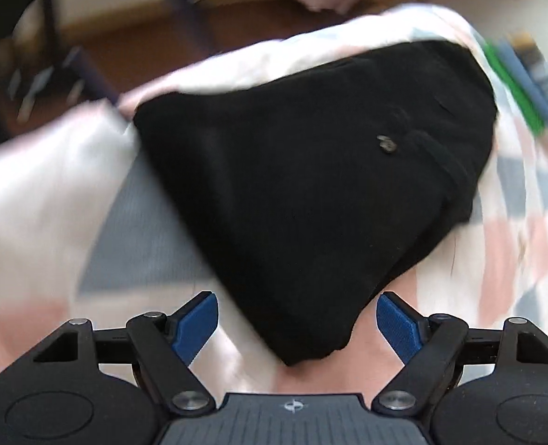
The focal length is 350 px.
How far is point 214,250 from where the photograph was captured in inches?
7.42

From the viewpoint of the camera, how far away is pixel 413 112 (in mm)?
329

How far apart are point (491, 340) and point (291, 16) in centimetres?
144.9

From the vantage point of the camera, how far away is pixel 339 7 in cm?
129.4

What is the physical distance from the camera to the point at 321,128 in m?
0.253

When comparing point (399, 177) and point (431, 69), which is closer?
point (399, 177)

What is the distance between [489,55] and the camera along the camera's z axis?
706 mm

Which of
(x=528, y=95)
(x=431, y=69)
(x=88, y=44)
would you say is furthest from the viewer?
(x=88, y=44)

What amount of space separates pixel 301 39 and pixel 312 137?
154mm

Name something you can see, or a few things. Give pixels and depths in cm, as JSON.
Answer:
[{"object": "garment", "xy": [312, 193], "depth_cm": 22.3}, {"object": "brown floor", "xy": [252, 21], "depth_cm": 112.0}]

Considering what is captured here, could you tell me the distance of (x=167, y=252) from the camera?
0.185 m

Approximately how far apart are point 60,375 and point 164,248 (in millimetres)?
129

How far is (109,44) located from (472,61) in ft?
2.999

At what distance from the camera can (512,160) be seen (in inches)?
20.89

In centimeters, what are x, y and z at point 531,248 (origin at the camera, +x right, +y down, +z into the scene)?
(43.8, 4.5, 47.7)

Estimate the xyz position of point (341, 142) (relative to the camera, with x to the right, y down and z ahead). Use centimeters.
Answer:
(5.0, -6.0, 25.6)

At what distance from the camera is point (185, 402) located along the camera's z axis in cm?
5.7

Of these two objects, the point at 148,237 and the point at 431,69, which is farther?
the point at 431,69
